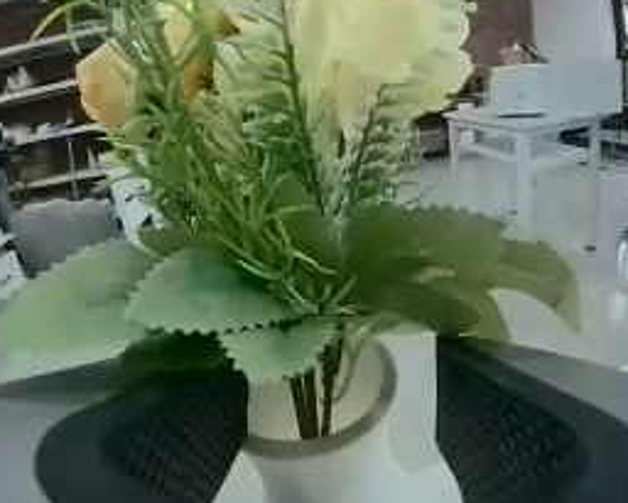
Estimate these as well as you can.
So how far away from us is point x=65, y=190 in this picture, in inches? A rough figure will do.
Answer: 126in
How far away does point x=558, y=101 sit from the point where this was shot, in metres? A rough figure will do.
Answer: 1.45m
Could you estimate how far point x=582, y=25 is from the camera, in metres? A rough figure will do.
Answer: 3.13m
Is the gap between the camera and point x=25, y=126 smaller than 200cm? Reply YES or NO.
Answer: NO
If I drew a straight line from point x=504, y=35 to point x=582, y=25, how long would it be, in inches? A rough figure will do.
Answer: 39in
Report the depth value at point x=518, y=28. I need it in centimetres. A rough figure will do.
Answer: 378cm
